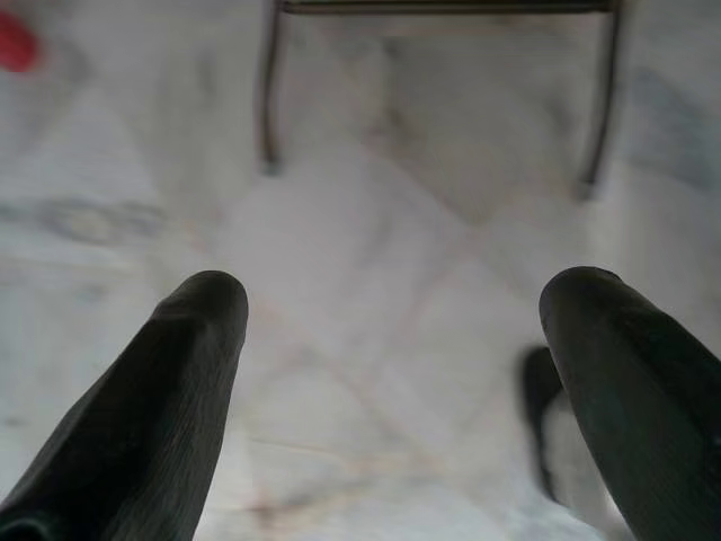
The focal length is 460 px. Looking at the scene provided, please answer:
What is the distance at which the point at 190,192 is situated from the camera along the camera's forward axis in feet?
2.539

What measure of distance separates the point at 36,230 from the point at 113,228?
0.159 m

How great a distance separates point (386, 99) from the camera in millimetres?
796

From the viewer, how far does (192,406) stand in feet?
0.225

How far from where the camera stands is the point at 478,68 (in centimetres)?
80.1

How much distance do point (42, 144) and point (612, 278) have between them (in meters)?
1.021

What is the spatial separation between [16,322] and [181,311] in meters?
0.928

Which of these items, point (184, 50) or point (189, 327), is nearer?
point (189, 327)

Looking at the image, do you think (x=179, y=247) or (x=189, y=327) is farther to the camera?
(x=179, y=247)

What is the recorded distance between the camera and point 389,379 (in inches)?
24.85

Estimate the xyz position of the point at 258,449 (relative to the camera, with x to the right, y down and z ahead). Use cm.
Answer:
(-15.2, 26.0, 65.0)

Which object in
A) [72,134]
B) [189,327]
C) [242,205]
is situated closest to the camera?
[189,327]

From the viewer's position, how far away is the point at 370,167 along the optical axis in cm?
76.0

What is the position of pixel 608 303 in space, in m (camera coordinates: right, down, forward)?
(0.044, 0.007, 0.083)

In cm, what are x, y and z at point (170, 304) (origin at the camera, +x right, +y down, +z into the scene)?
(-3.6, 0.7, 8.3)

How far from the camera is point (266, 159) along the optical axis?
738 mm

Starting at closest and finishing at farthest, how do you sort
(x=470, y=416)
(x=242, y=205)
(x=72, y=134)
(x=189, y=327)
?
(x=189, y=327)
(x=470, y=416)
(x=242, y=205)
(x=72, y=134)

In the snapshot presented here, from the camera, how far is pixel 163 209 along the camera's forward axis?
2.549ft

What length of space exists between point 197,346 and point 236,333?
0.020m

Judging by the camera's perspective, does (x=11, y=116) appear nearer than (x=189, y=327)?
No

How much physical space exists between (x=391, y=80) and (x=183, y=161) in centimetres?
38.9

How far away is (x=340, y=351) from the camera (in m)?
0.650

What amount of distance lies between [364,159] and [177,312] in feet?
2.336
